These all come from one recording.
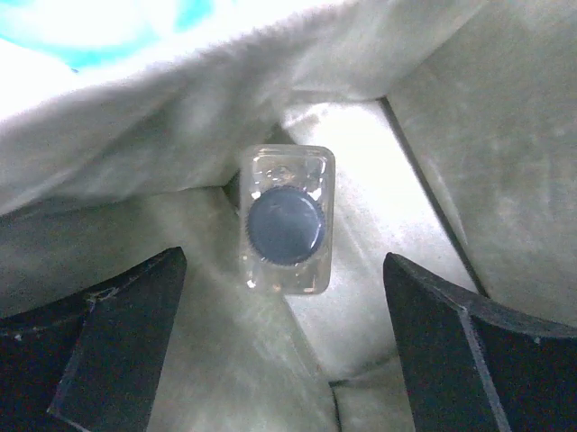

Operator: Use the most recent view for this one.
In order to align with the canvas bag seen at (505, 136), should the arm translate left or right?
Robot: right
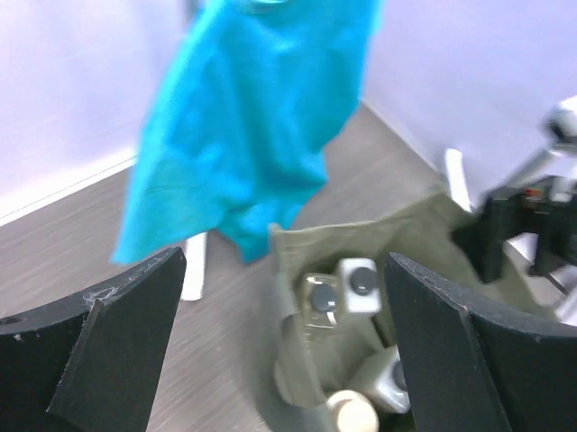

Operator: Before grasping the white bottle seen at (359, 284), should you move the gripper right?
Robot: yes
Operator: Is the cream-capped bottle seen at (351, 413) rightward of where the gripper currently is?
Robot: yes
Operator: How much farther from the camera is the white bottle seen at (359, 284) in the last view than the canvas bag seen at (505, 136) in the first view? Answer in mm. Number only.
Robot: 252
